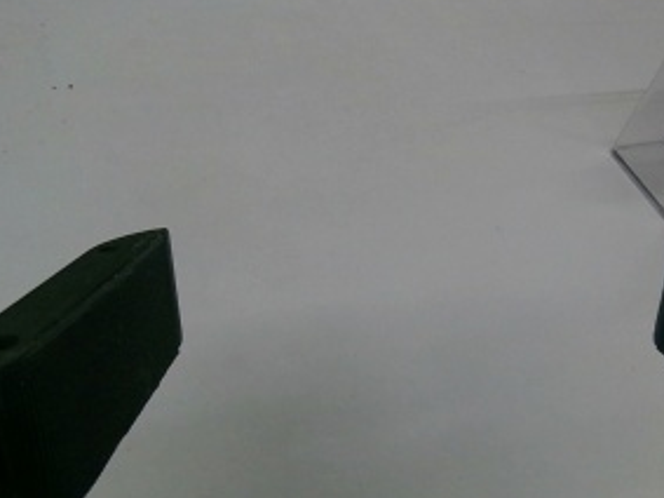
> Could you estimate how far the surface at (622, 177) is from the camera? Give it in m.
Approximately 0.254 m.
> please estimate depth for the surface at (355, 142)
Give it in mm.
It's roughly 260 mm from the lens.
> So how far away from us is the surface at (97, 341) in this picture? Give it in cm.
The camera is 7.2 cm from the surface at (97, 341).
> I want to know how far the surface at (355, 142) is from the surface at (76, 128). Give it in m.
Roughly 0.133 m in a straight line.
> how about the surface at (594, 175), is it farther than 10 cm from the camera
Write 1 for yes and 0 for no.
1
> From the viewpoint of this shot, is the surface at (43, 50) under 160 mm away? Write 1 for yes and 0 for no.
0
